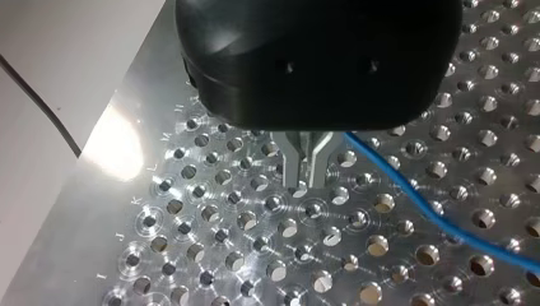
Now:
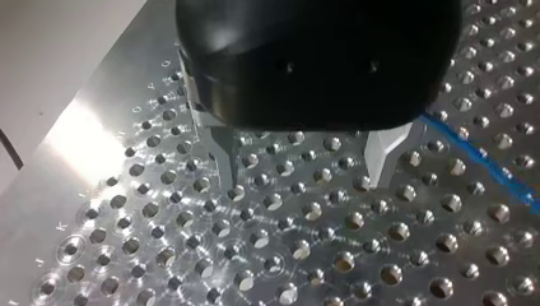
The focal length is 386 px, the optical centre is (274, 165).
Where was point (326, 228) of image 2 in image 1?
[356, 212]
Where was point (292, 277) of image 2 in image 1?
[325, 264]
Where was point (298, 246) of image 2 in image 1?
[328, 232]
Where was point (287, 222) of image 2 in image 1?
[314, 209]
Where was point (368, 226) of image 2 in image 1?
[399, 207]
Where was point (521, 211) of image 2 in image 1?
out of view
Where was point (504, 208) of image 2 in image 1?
out of view
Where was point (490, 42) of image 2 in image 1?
out of view
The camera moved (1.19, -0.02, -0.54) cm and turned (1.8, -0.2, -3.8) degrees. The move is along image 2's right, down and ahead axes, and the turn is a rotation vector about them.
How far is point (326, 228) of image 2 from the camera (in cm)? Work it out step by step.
In image 1: (356, 212)
Lens distortion: small
Without the rotation = (356, 212) rotated by (-1.8, 0.2, 3.8) degrees = (354, 230)
Disparity in x = 354 - 326 = 28 px
Pixels from centre = 354 - 274 = 80 px
Depth = (focal length · move right - pixels from centre · move ahead) / disparity = (386 · 1.19 - 80 · (-0.54)) / 28 = (459.34 - (-43.2)) / 28 = 502.54 / 28 = 17.9 cm
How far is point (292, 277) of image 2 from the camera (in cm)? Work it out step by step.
In image 1: (325, 264)
Lens distortion: small
Without the rotation = (325, 264) rotated by (-1.8, 0.2, 3.8) degrees = (320, 280)
Disparity in x = 320 - 292 = 28 px
Pixels from centre = 320 - 274 = 46 px
Depth = (focal length · move right - pixels from centre · move ahead) / disparity = (386 · 1.19 - 46 · (-0.54)) / 28 = (459.34 - (-24.84)) / 28 = 484.18 / 28 = 17.3 cm
